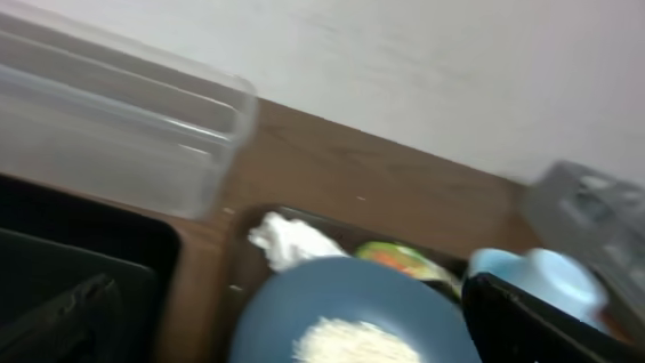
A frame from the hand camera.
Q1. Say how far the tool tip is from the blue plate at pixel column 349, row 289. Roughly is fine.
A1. 20 cm

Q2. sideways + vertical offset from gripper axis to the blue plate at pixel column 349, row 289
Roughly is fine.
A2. right 4 cm, then down 14 cm

